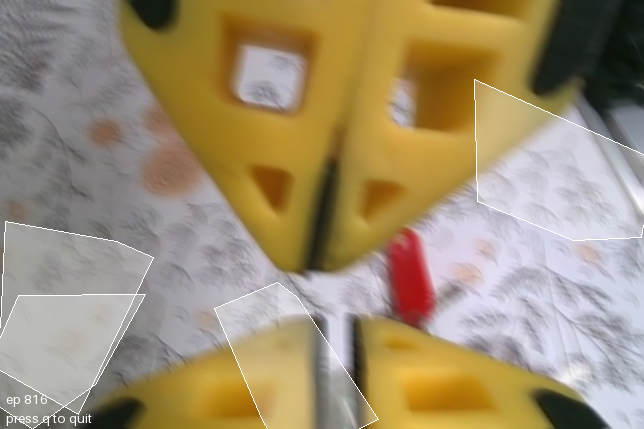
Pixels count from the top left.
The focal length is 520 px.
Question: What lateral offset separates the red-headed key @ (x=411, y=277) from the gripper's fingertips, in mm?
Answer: 39 mm right.

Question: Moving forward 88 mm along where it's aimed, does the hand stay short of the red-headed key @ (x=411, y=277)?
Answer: Yes.

